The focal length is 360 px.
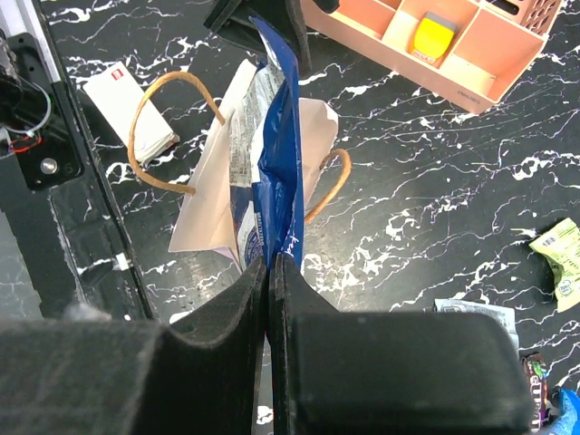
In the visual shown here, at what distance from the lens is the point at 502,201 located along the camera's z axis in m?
0.47

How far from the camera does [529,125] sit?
1.574ft

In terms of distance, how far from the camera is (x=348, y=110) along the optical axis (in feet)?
1.54

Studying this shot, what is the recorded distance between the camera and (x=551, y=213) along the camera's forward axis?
0.47 m

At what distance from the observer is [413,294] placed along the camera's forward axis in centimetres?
45.8

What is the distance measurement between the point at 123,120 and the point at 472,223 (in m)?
0.46

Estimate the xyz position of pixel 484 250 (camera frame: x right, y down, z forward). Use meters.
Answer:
(0.255, 0.039, 0.465)

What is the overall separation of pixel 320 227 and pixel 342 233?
0.03 metres

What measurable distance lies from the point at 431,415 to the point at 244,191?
0.12 m

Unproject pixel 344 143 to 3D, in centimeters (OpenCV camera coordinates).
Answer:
(7.1, -10.1, 46.6)

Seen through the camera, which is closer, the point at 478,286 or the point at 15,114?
the point at 15,114

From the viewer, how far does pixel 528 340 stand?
0.109ft

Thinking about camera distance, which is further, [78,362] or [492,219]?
[492,219]

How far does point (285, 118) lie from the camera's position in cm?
12.0

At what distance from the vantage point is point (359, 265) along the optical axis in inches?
17.98

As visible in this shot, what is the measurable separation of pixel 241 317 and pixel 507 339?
5.6cm

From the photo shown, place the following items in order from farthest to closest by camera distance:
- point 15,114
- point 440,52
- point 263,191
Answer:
1. point 440,52
2. point 15,114
3. point 263,191
